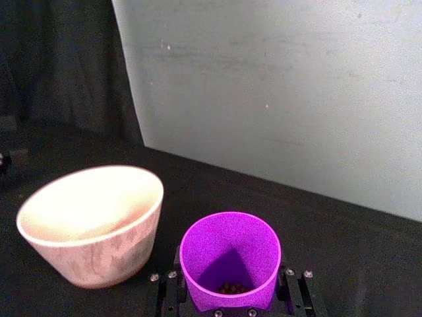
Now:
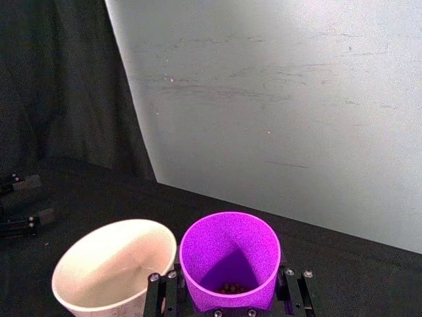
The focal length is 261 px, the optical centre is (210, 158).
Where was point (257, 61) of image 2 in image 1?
[260, 28]
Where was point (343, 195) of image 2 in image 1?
[338, 175]
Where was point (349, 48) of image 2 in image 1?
[359, 16]
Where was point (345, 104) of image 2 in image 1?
[349, 77]
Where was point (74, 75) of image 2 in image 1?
[64, 34]
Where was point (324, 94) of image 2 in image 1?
[328, 65]
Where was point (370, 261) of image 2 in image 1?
[371, 227]
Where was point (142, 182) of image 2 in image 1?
[130, 145]
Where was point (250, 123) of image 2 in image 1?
[248, 96]
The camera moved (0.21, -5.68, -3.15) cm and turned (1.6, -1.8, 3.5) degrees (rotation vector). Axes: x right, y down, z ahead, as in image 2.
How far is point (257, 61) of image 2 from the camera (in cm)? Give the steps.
Match in image 1: (260, 28)
Lens distortion: small
Without the rotation = (260, 28) rotated by (-1.6, 1.8, -3.5) degrees = (260, 33)
Disparity in y = 33 - 61 = -28 px
Pixels from centre = 33 - 158 = -125 px
Depth = (focal length · move down - pixels from centre · move ahead) / disparity = (261 · (-5.68) - (-125) · (-3.15)) / (-28) = (-1482.48 - 393.75) / (-28) = -1876.23 / (-28) = 67.0 cm
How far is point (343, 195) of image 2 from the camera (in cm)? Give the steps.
Match in image 1: (338, 175)
Lens distortion: small
Without the rotation = (338, 175) rotated by (-1.6, 1.8, -3.5) degrees = (350, 174)
Disparity in y = 174 - 195 = -21 px
Pixels from centre = 174 - 158 = 16 px
Depth = (focal length · move down - pixels from centre · move ahead) / disparity = (261 · (-5.68) - 16 · (-3.15)) / (-21) = (-1482.48 - (-50.4)) / (-21) = -1432.08 / (-21) = 68.2 cm
